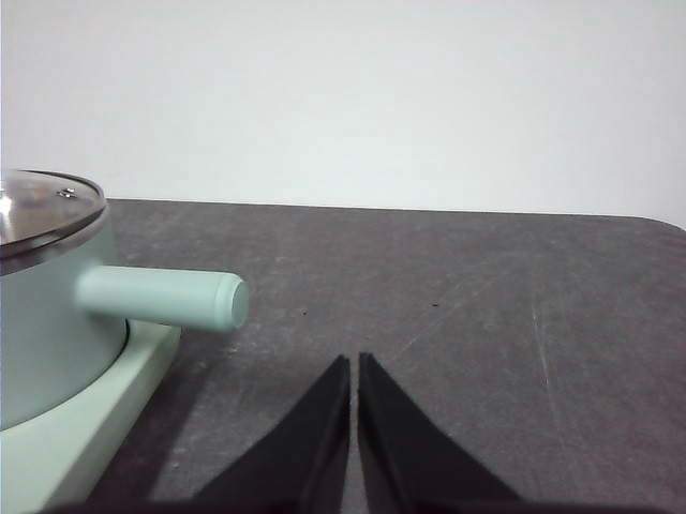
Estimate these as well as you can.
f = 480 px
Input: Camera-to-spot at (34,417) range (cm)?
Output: It's roughly 24.6 cm from the lens.
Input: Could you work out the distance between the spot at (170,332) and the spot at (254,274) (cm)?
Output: About 20.6 cm.
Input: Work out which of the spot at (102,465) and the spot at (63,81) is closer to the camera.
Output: The spot at (102,465), I think.
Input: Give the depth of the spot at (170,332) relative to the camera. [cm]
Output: Roughly 32.6 cm from the viewpoint.
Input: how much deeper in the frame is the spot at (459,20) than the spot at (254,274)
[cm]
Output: Close to 11.0 cm.
